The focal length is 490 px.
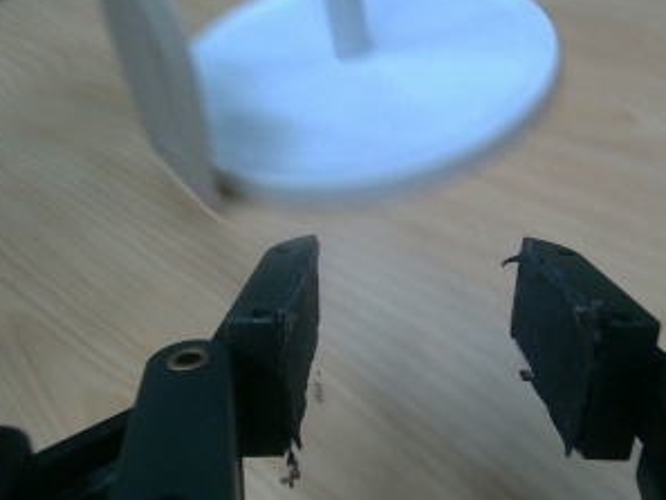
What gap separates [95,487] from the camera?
6.5 cm

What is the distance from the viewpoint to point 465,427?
140 mm

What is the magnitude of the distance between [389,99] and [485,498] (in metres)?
0.18

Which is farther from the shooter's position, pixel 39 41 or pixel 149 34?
pixel 39 41

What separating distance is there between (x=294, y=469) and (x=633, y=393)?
97 millimetres

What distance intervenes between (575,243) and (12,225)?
0.25 metres

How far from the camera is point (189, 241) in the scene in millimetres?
214

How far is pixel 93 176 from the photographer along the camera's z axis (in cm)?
25.8

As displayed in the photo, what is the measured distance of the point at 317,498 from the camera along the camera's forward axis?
0.448ft

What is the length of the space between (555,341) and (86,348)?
0.556 ft

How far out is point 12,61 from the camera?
37.0cm

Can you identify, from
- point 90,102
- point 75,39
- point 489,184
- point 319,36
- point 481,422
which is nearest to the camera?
point 481,422

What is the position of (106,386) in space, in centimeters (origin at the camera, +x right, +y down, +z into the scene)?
(-7.9, 4.8, 17.5)

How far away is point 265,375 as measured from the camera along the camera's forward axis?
0.246 ft

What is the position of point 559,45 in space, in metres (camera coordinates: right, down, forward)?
(0.121, -0.109, 0.251)

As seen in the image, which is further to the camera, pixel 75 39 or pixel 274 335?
pixel 75 39

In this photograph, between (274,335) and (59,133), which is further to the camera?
(59,133)

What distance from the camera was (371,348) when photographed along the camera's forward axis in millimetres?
163

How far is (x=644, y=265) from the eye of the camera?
16.0 centimetres

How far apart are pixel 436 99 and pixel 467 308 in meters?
0.11

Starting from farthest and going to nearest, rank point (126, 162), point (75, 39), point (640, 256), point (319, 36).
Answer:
point (75, 39) → point (319, 36) → point (126, 162) → point (640, 256)

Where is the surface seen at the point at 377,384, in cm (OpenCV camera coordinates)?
(1.5, 4.3, 15.4)
